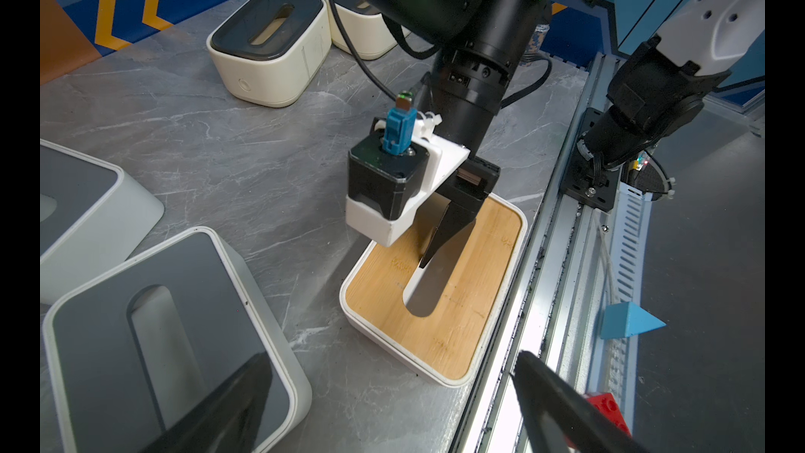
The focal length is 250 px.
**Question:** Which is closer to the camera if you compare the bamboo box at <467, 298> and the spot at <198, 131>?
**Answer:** the bamboo box at <467, 298>

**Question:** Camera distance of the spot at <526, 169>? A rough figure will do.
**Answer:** about 0.37 m

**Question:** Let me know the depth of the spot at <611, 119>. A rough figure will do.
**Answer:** about 0.34 m

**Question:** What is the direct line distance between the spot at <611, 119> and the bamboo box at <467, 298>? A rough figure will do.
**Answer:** about 0.33 m

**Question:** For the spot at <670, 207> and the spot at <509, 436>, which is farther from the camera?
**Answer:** the spot at <670, 207>

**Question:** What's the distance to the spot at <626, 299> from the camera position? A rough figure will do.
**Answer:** about 0.29 m

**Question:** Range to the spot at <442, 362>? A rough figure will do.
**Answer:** about 0.19 m

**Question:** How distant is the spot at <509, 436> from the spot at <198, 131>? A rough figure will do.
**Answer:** about 0.50 m

